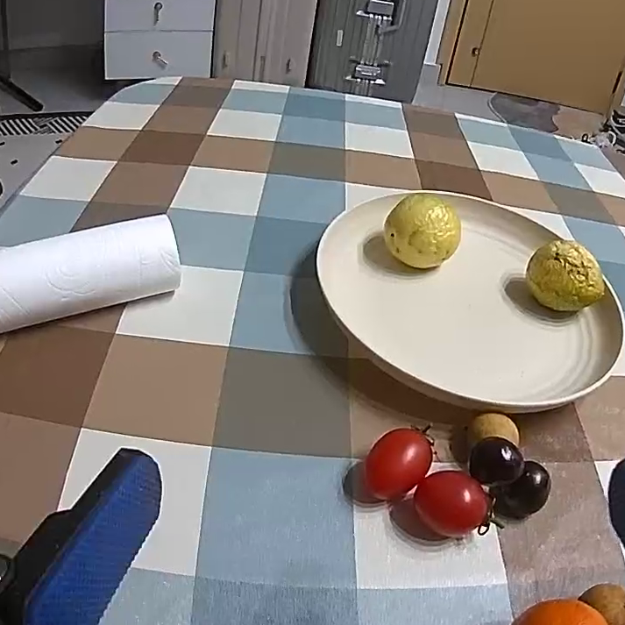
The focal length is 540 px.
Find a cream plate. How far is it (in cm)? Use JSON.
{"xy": [464, 331], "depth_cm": 32.6}
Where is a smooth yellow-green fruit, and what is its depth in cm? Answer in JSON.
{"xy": [424, 224], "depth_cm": 33.6}
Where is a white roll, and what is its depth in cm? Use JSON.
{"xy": [93, 268], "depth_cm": 26.1}
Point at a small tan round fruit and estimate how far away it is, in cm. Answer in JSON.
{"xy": [609, 600], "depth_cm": 18.3}
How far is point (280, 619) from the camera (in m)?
0.18
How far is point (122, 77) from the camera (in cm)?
144.1
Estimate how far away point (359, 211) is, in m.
0.36
